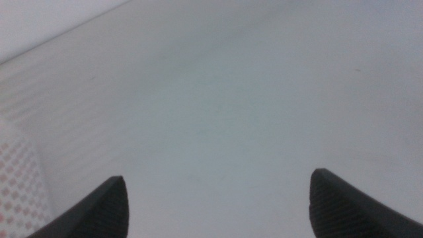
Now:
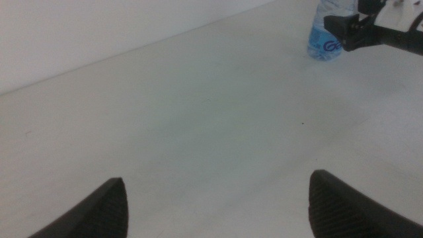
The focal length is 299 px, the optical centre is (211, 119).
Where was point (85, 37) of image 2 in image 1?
out of view
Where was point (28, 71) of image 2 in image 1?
[87, 16]
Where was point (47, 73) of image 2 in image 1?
[104, 16]
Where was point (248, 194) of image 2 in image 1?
[312, 149]
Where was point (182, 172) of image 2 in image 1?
[248, 125]
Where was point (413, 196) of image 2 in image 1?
out of view
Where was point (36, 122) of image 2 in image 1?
[102, 69]
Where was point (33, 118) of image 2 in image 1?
[98, 64]
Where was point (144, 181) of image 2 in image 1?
[213, 133]
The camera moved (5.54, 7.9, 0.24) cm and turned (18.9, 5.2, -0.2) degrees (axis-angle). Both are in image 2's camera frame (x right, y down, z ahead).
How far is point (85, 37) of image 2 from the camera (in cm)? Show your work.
Same point in image 1: out of view, so can't triangulate
Depth ~ 53.7 cm
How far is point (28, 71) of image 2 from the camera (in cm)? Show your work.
Same point in image 1: (87, 16)
Lens distortion: small
With the camera's turn undone = (87, 16) rotated by (-18.9, -5.2, 0.2) degrees = (62, 116)
Shift in y = 116 - 71 = 45 px
Pixels from centre = 116 - 119 = -3 px
Depth = (focal length * move down - pixels from centre * move ahead) / shift = (299 * 7.9 - (-3) * 0.24) / 45 = (2362.1 - (-0.72)) / 45 = 2362.82 / 45 = 52.5 cm
